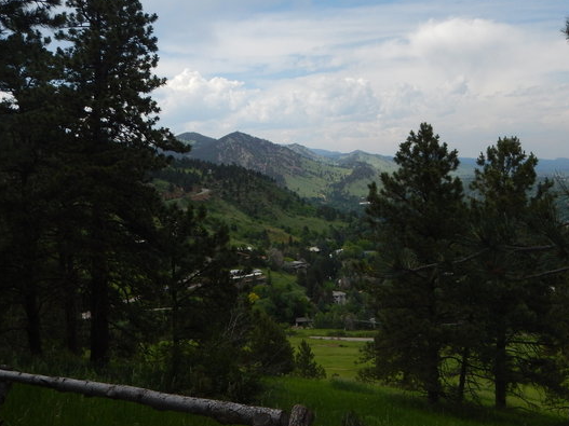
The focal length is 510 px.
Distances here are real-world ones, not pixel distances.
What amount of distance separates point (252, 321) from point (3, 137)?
1186 centimetres

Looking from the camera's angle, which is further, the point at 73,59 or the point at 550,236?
the point at 73,59

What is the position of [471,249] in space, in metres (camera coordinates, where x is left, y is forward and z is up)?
(-2.29, 6.10, -0.46)

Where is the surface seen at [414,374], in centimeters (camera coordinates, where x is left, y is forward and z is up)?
(-500, 1900, -625)

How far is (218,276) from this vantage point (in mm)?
16053

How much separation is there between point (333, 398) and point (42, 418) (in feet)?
46.7

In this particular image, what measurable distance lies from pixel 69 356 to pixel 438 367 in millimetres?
12911

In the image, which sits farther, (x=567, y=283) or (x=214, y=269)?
(x=214, y=269)

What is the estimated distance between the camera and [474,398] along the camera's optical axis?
19878mm

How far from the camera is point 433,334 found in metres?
17.7

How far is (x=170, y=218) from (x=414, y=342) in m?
9.96

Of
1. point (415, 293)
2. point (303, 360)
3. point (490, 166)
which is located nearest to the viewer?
point (415, 293)

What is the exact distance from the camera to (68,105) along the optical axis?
15458 millimetres

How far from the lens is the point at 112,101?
15534mm

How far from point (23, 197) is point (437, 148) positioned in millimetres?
13617

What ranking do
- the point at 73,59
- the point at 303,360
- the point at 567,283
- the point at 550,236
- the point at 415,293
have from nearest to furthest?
the point at 550,236 < the point at 567,283 < the point at 73,59 < the point at 415,293 < the point at 303,360

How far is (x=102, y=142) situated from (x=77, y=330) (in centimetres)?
946

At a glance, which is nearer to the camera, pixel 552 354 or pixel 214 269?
pixel 214 269

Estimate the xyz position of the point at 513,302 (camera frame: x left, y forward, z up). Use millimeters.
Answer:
(-8953, 19272, -3515)

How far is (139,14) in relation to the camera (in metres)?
16.9

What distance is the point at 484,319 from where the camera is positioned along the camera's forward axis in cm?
1828

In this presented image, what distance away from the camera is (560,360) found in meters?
18.5

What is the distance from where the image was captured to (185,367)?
11.6m
